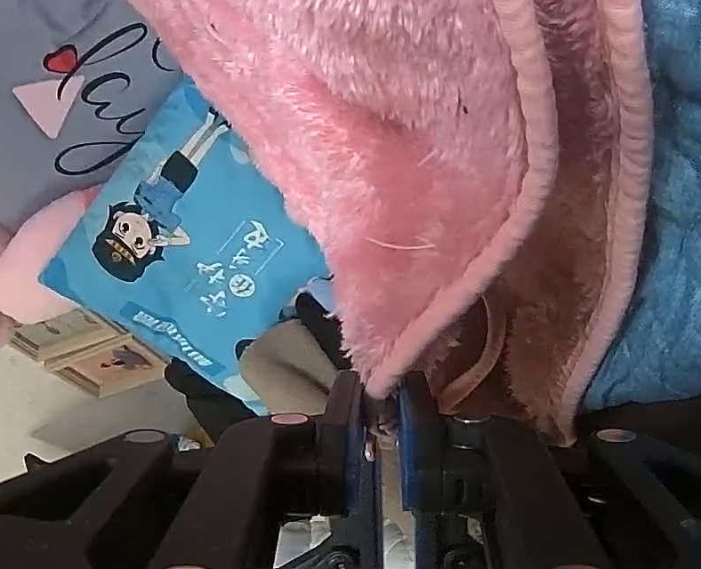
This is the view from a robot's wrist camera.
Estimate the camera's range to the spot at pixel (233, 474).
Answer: 8.1 cm
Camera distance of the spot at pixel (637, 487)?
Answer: 7.3 cm
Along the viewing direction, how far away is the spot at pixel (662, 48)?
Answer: 9.1 cm
